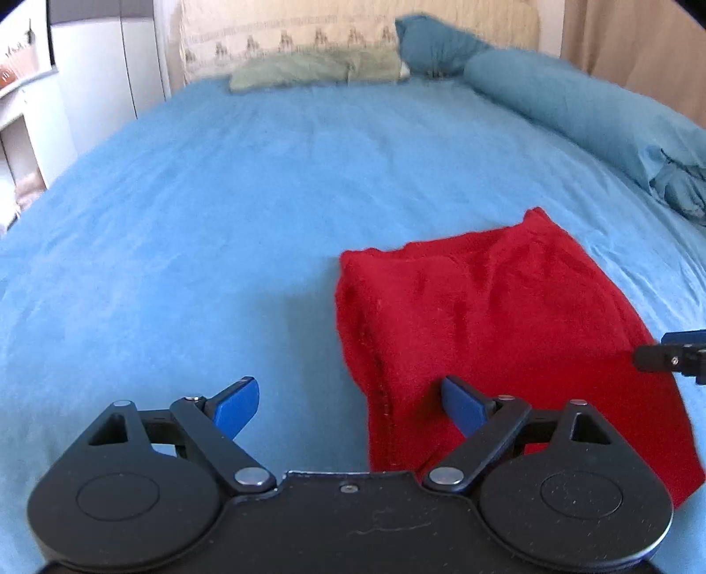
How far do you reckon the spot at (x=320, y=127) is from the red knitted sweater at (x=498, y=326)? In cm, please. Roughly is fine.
49

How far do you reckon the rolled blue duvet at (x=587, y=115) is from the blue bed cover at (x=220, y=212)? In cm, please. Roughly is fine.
74

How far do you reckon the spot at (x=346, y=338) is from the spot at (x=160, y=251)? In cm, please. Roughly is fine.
21

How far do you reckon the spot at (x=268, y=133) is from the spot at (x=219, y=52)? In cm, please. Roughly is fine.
113

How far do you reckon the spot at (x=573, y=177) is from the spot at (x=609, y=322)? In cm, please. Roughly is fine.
39

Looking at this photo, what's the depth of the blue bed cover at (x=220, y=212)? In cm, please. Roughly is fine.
31

